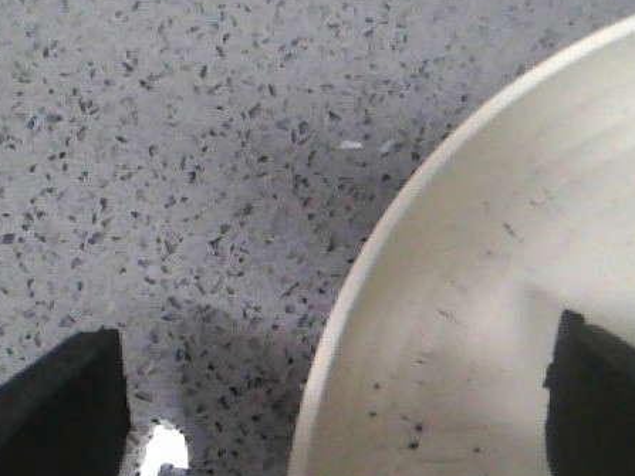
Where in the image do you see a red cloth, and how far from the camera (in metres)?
I can't find the red cloth in this picture.
I'm wondering how far pixel (499,421) is from the plate at (489,371). In metres, please. Answer in a sentence.
From the plate at (489,371) to pixel (499,421) it is 0.010 m.
